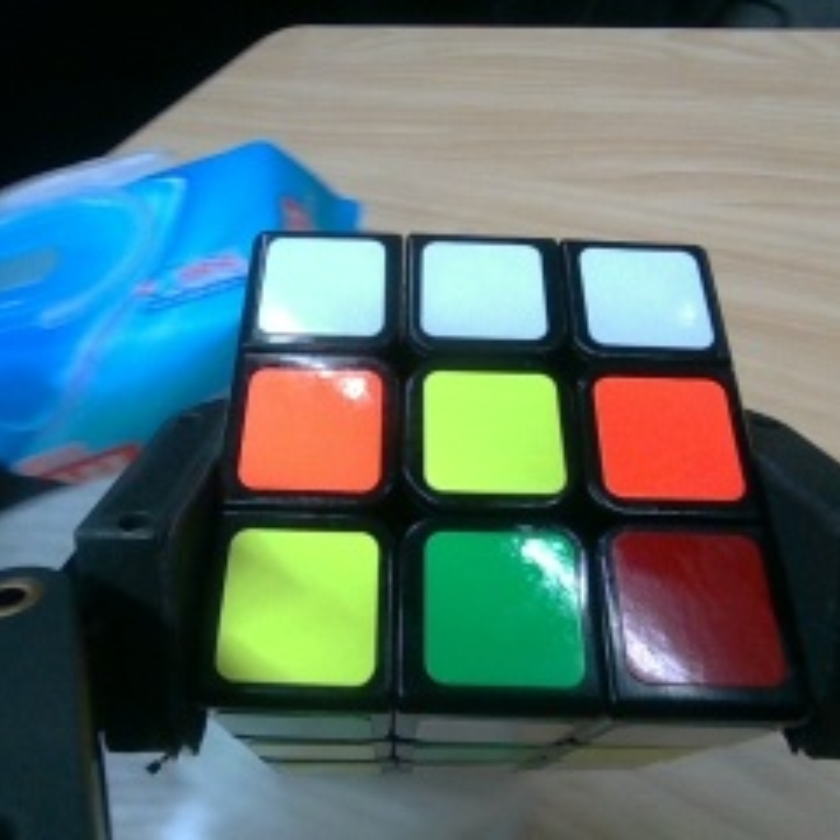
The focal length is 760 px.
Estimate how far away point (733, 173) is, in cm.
31.2
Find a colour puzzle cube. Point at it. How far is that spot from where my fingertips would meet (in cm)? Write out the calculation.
Where the fingertips would meet: at (451, 463), depth: about 11.2 cm
Colour puzzle cube: at (498, 589), depth: about 7.7 cm
Forward = object depth - fingertip depth = 7.7 - 11.2 = -3.5 cm
Right of the fingertips: about 0.2 cm
Down from the fingertips: about 1.1 cm
Total distance = sqrt(forward^2 + right^2 + down^2) = sqrt((-3.5)^2 + 0.2^2 + 1.1^2) = 3.7 cm
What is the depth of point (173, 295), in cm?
25.3
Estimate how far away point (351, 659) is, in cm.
7.4
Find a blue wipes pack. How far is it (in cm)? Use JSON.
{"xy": [29, 334], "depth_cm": 25.9}
